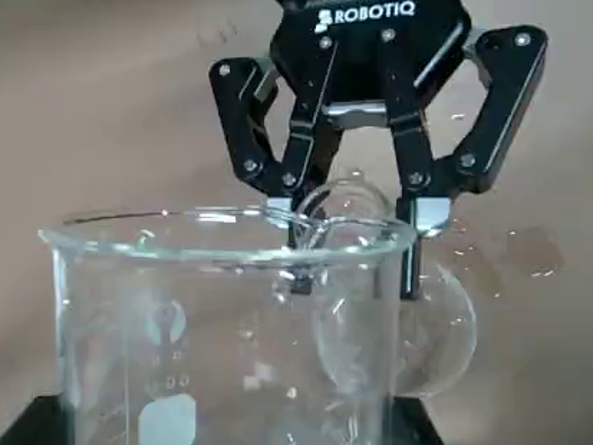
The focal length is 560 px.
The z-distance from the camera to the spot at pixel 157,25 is 21.8 inches.
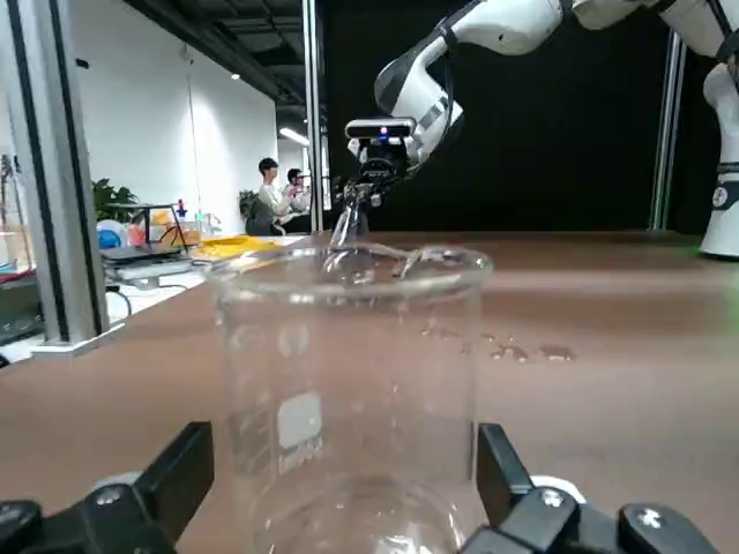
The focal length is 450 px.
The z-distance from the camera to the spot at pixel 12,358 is 16.2 inches.
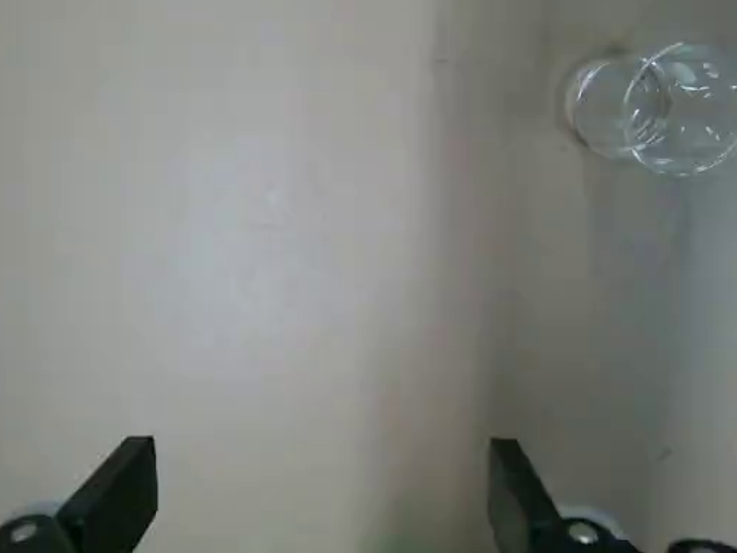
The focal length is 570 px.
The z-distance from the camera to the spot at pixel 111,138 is 20.2 inches.
